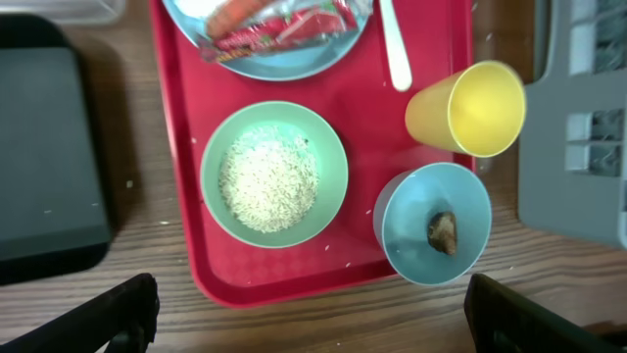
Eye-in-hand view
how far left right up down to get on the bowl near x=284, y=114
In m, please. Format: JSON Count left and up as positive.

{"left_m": 0.025, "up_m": 0.002}

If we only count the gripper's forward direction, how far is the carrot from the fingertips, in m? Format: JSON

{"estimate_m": 0.212}

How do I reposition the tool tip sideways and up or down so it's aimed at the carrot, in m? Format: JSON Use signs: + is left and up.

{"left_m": 0.075, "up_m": 0.072}

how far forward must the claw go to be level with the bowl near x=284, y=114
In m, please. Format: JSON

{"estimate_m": 0.193}

